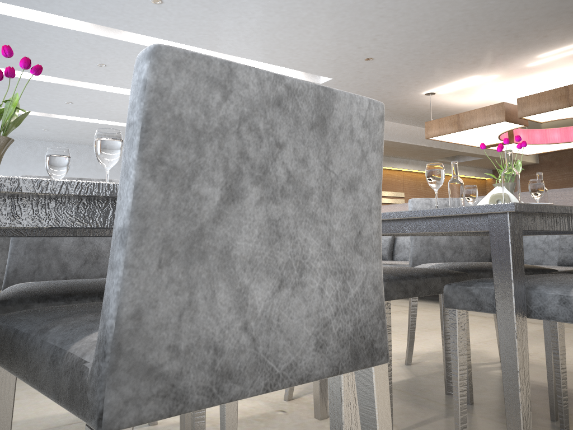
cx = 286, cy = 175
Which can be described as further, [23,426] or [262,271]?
[23,426]

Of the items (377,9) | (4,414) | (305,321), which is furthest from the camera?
(377,9)

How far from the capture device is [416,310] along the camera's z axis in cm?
225

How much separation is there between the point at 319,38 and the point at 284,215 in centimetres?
439

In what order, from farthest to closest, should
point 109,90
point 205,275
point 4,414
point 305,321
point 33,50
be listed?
1. point 109,90
2. point 33,50
3. point 4,414
4. point 305,321
5. point 205,275

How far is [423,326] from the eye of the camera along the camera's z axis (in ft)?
10.7

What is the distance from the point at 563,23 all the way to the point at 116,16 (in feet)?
13.1

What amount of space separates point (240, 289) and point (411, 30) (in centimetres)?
447

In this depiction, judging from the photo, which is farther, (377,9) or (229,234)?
(377,9)

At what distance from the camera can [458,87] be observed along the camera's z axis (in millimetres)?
6321

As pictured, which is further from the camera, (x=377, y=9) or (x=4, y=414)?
(x=377, y=9)

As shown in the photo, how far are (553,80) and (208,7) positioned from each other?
4.41 meters

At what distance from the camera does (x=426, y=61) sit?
17.7 ft

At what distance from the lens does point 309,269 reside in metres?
0.63

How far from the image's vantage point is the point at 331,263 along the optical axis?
656mm

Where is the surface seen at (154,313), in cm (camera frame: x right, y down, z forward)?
(-13, 14, 50)

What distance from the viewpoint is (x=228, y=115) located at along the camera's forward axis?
0.56m

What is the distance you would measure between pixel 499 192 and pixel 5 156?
9.26 meters

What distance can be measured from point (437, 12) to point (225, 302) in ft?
13.9

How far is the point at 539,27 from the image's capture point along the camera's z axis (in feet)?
15.0

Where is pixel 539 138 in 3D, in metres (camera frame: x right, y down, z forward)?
(3.57, -0.53, 6.99)

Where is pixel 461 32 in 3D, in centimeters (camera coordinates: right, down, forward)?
(165, -135, 466)

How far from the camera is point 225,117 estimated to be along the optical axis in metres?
0.55
